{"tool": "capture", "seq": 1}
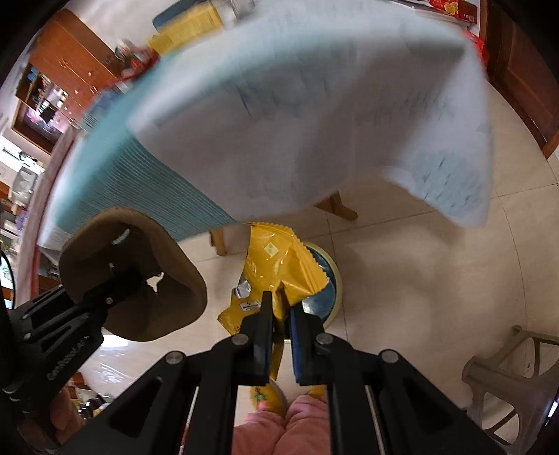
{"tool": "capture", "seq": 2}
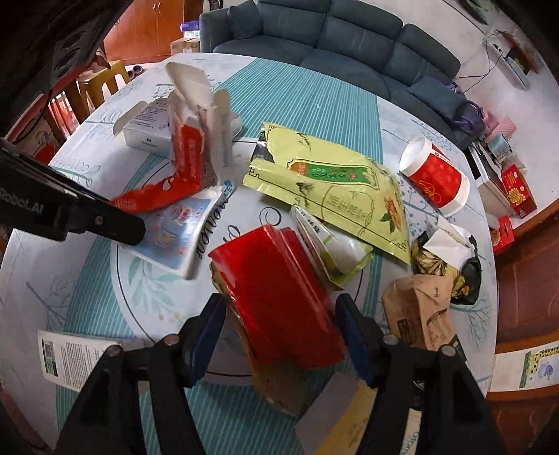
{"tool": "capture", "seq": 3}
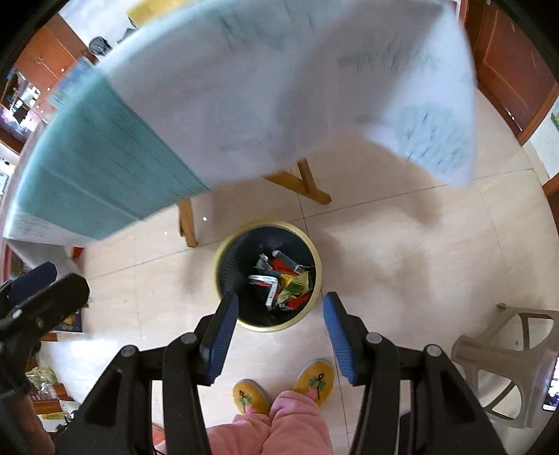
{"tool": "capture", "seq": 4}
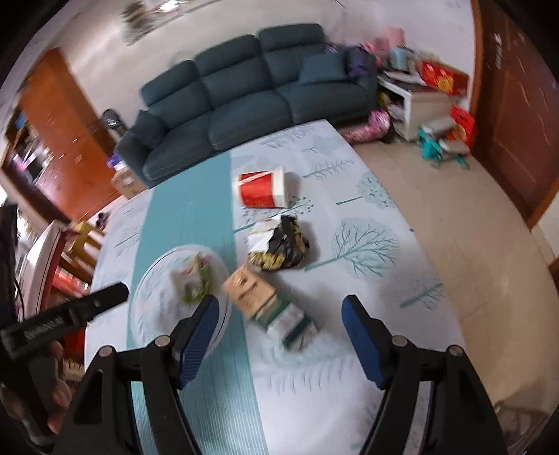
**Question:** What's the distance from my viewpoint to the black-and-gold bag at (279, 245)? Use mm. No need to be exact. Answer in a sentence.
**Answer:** The distance from the camera to the black-and-gold bag at (279, 245) is 235 mm.

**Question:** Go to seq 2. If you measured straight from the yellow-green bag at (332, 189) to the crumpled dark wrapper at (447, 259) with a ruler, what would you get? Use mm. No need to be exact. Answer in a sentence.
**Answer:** The distance from the yellow-green bag at (332, 189) to the crumpled dark wrapper at (447, 259) is 111 mm.

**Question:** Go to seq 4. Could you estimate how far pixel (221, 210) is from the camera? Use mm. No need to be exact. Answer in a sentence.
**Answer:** The depth of pixel (221, 210) is 363 mm.

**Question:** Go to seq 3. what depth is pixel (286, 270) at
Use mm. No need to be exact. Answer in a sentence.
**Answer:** Along the camera's viewing axis, pixel (286, 270) is 611 mm out.

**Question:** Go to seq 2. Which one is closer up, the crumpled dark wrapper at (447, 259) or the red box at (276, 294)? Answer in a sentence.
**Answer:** For the crumpled dark wrapper at (447, 259) versus the red box at (276, 294), closer to the camera is the red box.

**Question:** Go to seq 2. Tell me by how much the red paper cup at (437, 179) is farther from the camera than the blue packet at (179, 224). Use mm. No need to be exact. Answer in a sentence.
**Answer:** From the camera, the red paper cup at (437, 179) is more distant than the blue packet at (179, 224) by 30 mm.

